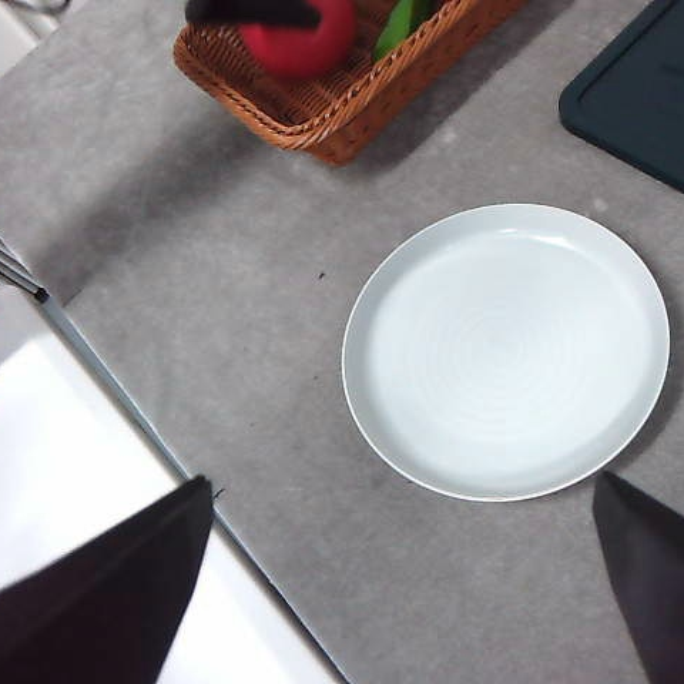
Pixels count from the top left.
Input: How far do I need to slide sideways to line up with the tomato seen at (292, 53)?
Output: 81 millimetres left, more or less.
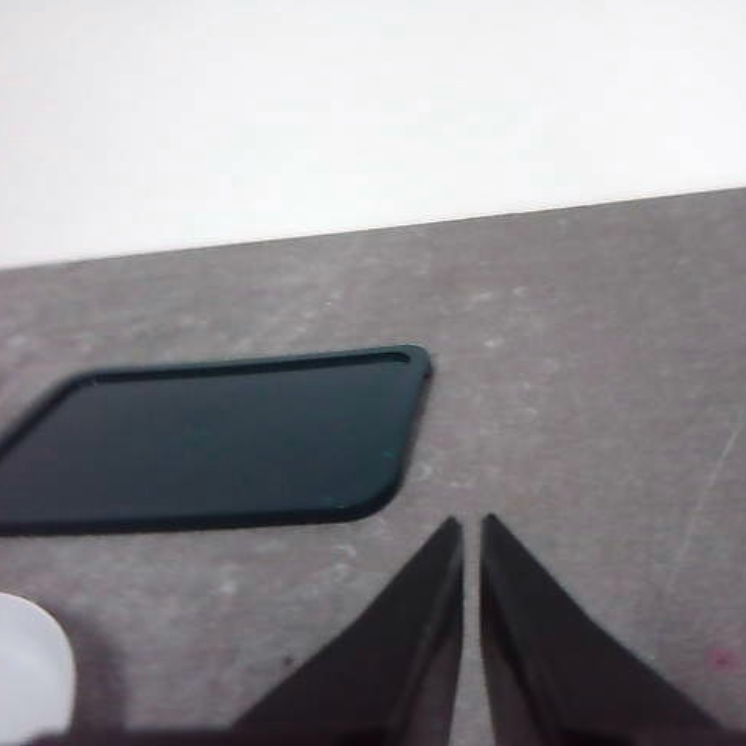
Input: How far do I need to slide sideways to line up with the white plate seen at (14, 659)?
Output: 182 millimetres left, more or less.
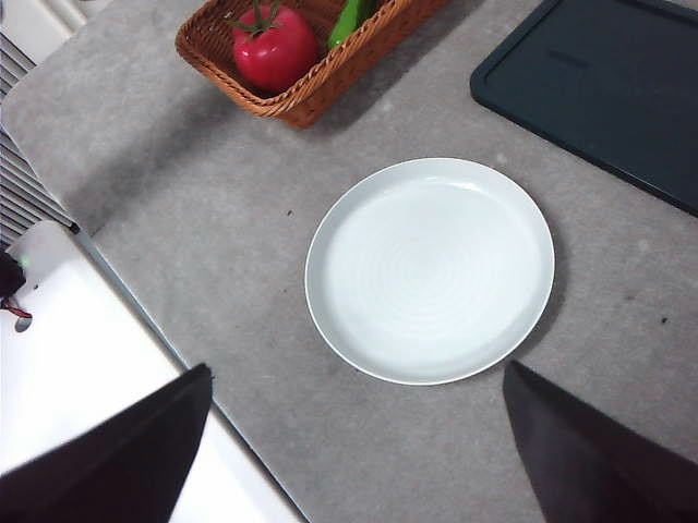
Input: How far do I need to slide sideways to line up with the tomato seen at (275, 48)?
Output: 75 millimetres left, more or less.
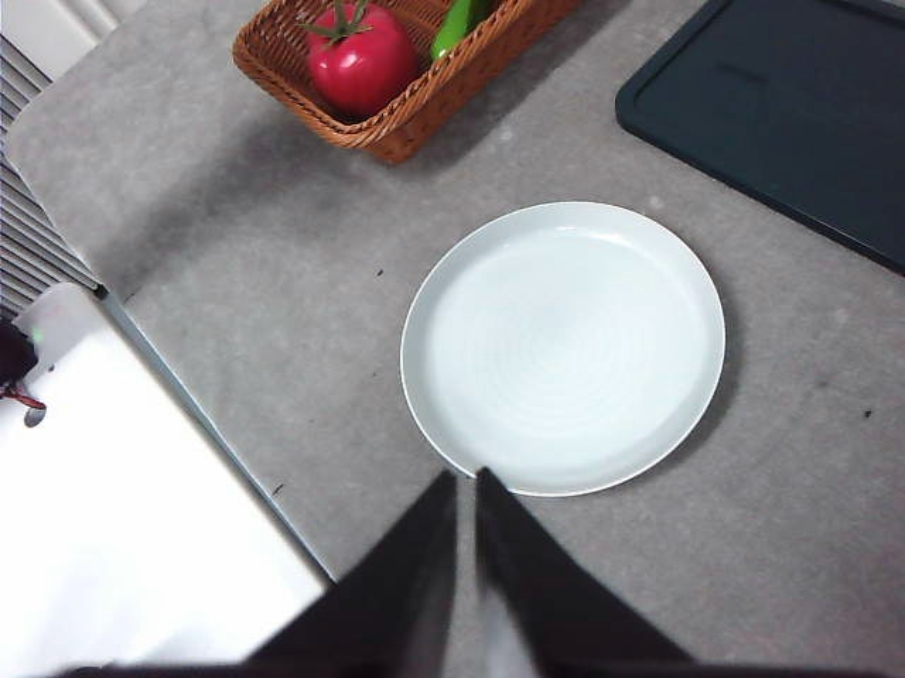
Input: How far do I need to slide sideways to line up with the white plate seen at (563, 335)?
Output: 59 millimetres right, more or less.
